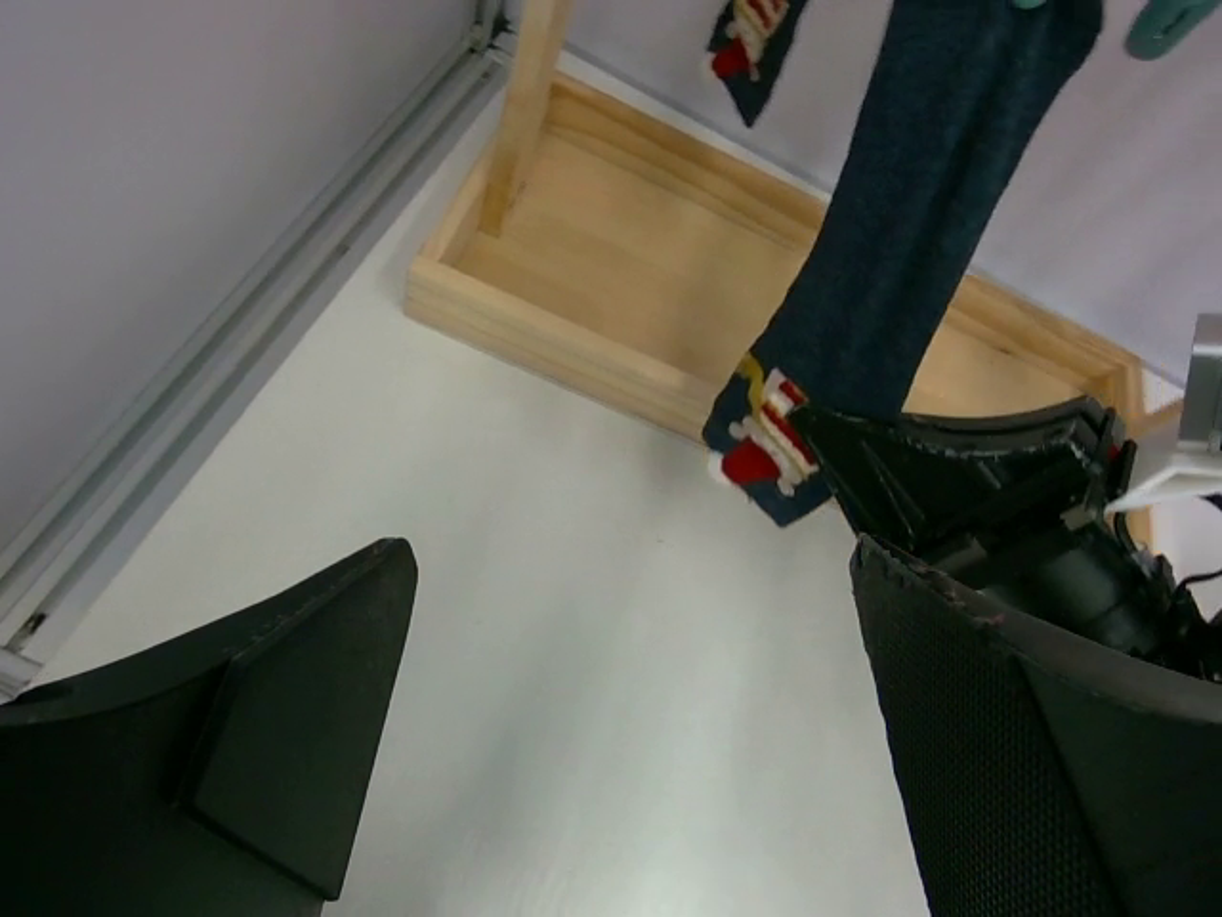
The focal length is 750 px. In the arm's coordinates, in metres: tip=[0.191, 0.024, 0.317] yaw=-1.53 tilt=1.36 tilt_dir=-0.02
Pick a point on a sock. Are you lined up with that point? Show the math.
Sock: pixel (969, 71)
Going straight down, the gripper lands at: (463, 740)
Offset right in the picture ≈ 0.122 m
Offset up in the picture ≈ 0.189 m
Picture right, in the arm's axes = (cos(yaw), sin(yaw)) = (cos(-1.53), sin(-1.53)) = (0.041, -0.999)
Picture up, in the arm's axes = (-sin(yaw), cos(yaw)) = (0.999, 0.041)
Move = offset right * picture right + offset up * picture up = 0.122 * (0.041, -0.999) + 0.189 * (0.999, 0.041) = (0.194, -0.114) m
Goal = tip + move = (0.191, 0.024) + (0.194, -0.114) = (0.385, -0.090) m
Length of the move = sqrt(0.194^2 + (-0.114)^2) = 0.225 m
Lined up (within 0.02 m)? 0.225 >= 0.02, so no
